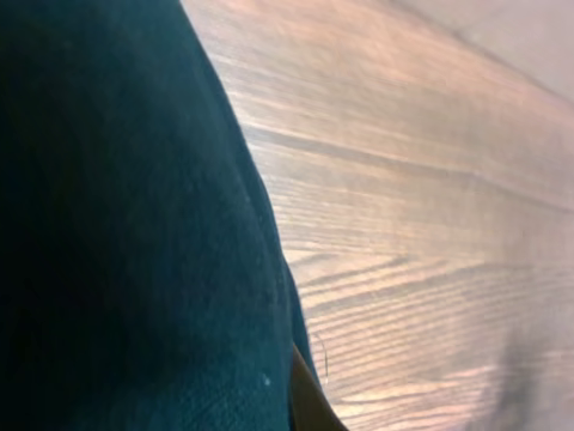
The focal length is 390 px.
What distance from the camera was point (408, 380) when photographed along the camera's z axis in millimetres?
377

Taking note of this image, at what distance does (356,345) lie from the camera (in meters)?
0.339

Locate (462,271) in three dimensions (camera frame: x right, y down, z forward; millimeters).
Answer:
(190, 61, 439)

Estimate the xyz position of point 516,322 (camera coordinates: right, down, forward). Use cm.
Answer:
(28.3, 13.3, 50.2)

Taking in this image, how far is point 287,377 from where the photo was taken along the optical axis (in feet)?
0.228

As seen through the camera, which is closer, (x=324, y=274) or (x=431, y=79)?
(x=324, y=274)

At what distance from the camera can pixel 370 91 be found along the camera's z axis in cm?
36.8

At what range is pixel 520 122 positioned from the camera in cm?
53.9

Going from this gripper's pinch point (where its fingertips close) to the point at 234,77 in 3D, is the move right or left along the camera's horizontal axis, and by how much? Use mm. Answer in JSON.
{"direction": "left", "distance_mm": 30}

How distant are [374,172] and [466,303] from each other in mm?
194

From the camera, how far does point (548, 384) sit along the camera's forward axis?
21.39 inches

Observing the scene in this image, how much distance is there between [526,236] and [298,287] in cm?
38.0

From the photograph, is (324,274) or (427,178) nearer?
(324,274)

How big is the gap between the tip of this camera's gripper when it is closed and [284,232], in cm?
20.7

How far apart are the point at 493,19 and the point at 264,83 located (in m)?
0.301

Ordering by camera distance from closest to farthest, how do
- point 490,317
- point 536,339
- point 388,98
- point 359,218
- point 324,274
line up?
point 324,274 < point 359,218 < point 388,98 < point 490,317 < point 536,339

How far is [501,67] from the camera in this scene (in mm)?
517

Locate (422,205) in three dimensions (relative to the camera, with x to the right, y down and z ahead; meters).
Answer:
(0.136, -0.010, 0.405)

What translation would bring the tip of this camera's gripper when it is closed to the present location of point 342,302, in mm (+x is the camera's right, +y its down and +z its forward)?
(55, 39, 238)

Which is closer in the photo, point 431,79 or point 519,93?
point 431,79

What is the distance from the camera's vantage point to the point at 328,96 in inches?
13.27

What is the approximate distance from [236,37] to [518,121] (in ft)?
1.388

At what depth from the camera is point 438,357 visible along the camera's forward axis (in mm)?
406

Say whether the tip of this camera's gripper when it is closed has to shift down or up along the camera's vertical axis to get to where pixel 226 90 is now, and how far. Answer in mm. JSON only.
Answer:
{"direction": "up", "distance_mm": 124}

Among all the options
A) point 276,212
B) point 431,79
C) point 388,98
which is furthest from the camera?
point 431,79

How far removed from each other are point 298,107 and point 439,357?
289 millimetres

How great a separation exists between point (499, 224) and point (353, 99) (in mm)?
266
